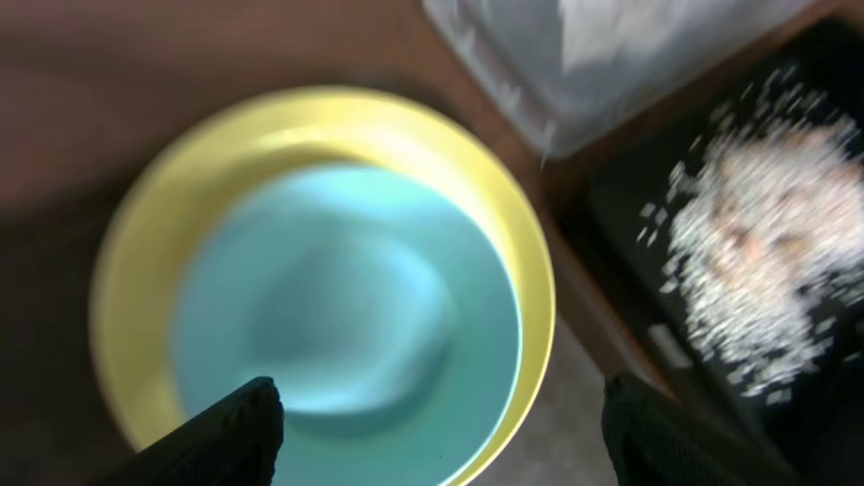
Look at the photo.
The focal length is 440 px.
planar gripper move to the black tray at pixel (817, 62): 11 in to the right, 2 in up
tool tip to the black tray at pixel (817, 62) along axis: 11 in
